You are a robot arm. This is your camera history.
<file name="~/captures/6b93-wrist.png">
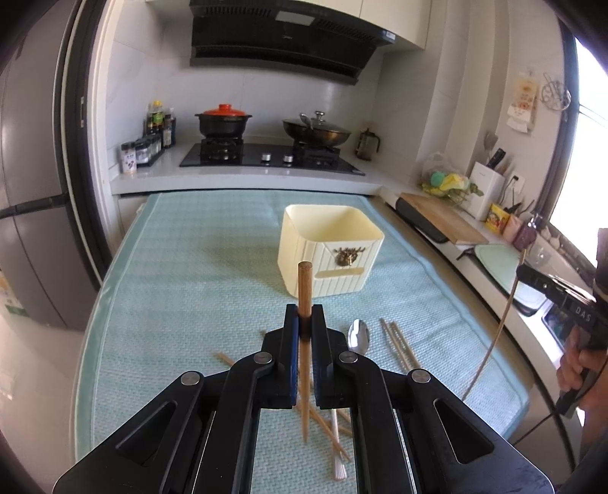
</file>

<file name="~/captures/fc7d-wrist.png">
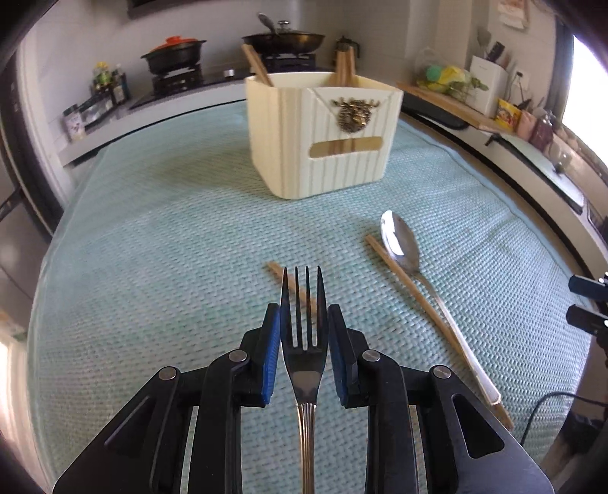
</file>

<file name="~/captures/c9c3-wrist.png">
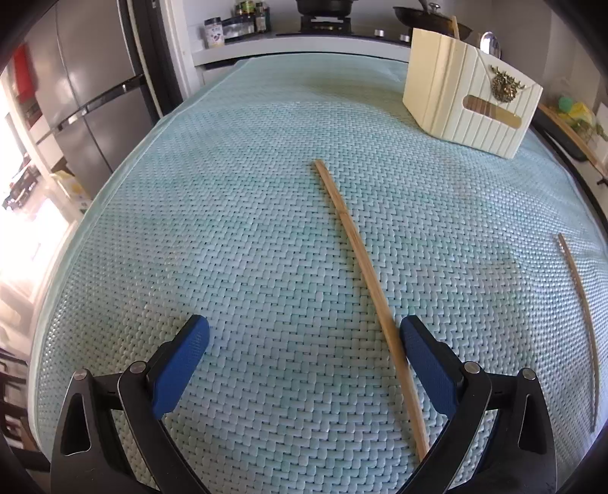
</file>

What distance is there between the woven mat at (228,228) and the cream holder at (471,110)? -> Estimated: 26.9 cm.
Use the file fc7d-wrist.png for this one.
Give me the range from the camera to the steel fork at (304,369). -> The steel fork at (304,369) sits about 10.1 cm away.
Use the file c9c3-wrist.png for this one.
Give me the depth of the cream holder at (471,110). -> Depth: 16.8 cm.
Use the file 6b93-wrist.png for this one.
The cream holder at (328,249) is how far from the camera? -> The cream holder at (328,249) sits about 35.3 cm away.
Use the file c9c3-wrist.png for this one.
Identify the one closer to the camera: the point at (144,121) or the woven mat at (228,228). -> Pretty sure it's the woven mat at (228,228).
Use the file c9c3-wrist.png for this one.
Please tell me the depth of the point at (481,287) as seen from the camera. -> Close to 11.6 cm.
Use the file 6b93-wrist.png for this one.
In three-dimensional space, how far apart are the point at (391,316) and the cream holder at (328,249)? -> Straight line: 18.4 cm.
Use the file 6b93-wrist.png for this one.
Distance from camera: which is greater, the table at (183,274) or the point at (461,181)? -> The point at (461,181) is the more distant one.
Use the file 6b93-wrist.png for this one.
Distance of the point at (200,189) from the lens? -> 68.8 cm or so.
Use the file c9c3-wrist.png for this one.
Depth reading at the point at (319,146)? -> I'd say 19.5 cm.
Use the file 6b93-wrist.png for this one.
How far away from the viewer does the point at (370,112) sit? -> Around 120.6 cm.
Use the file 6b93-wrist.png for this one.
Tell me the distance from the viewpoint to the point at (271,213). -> Approximately 65.4 cm.
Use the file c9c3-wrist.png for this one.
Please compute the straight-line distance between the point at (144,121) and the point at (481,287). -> Somewhere around 96.7 cm.
